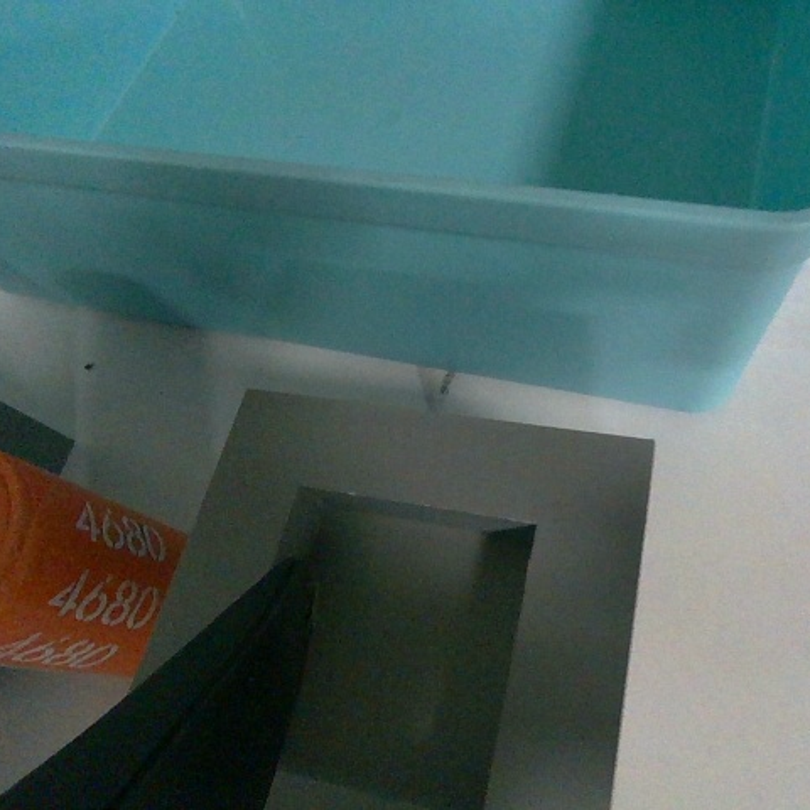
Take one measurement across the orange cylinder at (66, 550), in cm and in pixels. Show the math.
Physical size ≈ 4.8 cm
Edge pixels: (56, 668), (72, 485)
Apparent size = √((72 − 56)² + (668 − 485)²) = 184 px
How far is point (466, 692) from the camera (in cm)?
12.2
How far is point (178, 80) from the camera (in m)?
0.333
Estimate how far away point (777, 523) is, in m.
0.204
